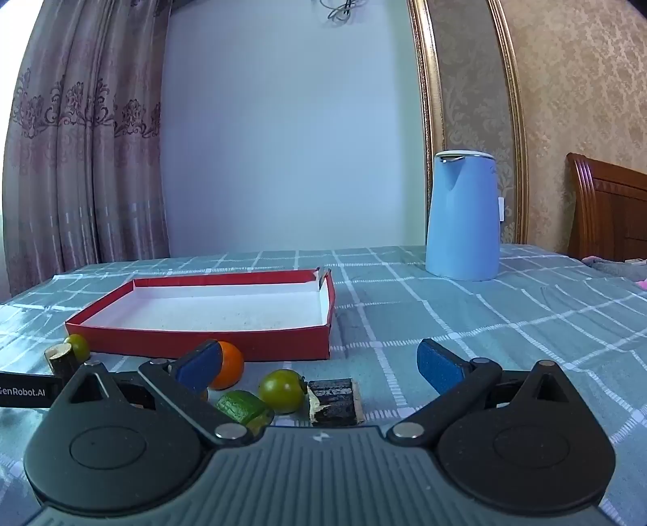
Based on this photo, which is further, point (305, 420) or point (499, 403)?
point (305, 420)

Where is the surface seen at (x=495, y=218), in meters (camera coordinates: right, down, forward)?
(0.320, -0.093, 0.481)

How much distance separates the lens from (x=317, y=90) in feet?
3.629

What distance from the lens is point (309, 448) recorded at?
0.170 feet

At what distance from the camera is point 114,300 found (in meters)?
0.379

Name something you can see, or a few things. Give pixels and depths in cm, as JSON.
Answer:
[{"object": "kettle", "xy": [463, 216], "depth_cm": 48.2}]

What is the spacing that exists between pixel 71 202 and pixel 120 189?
14.00 inches

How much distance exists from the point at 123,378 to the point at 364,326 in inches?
11.59

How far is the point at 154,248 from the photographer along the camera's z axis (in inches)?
53.58

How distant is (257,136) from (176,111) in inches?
19.15

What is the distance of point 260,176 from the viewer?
1239mm

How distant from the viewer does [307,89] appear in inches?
43.74

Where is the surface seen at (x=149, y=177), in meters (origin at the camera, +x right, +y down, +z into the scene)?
(-0.848, -0.459, 1.282)

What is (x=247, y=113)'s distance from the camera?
3.878 ft

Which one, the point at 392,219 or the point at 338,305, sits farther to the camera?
the point at 392,219

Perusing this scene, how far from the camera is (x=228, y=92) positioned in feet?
3.840

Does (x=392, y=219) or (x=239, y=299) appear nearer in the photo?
(x=239, y=299)

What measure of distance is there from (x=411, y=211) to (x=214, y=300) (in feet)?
3.035
